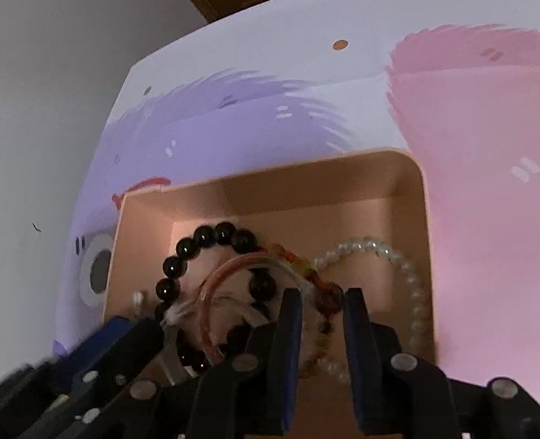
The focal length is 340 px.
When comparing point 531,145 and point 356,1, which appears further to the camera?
point 356,1

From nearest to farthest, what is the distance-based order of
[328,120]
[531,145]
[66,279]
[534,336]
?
[534,336] → [531,145] → [328,120] → [66,279]

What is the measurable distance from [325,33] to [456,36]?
0.108 metres

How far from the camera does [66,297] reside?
0.958ft

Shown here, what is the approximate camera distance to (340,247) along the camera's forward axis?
167mm

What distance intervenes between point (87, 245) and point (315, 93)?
255mm

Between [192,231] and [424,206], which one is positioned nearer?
[424,206]

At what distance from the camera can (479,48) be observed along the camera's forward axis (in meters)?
0.172

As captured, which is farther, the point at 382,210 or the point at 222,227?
the point at 222,227

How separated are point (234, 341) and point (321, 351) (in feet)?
0.152

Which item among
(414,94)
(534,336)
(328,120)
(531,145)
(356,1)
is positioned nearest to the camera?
(534,336)

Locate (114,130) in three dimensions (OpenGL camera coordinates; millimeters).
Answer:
(-186, 102, -353)

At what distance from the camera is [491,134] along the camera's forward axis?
0.152 meters

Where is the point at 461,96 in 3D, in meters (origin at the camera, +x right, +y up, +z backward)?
(0.114, 0.076, -0.168)

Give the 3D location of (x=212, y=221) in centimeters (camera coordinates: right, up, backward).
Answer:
(-3.7, -0.2, -21.5)

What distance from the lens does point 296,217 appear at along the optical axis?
0.189 meters

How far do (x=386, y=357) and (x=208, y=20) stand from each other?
1585 millimetres

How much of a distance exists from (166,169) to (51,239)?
640 millimetres

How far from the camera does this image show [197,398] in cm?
6.7

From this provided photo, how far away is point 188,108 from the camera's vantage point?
29.0cm

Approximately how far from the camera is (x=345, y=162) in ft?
0.463

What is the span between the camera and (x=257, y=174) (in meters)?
0.160

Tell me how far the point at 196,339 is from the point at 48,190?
745 mm
